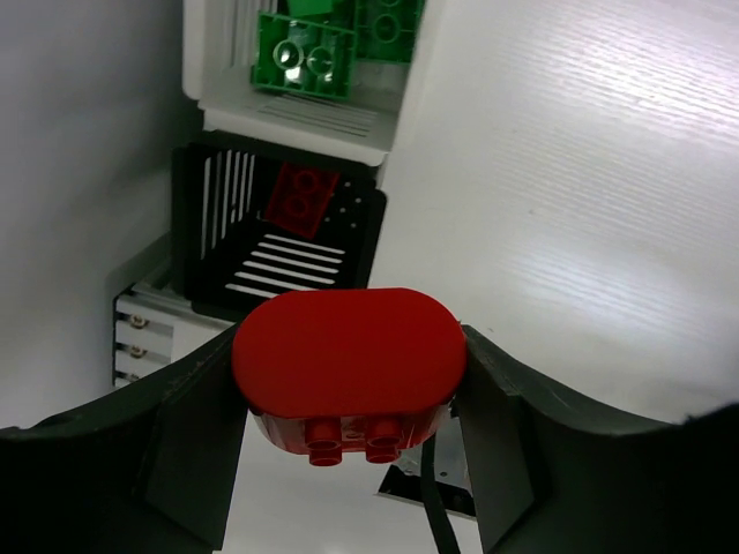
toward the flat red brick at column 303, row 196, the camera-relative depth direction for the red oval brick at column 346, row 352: farther
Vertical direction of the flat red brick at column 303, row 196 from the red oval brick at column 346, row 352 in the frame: up
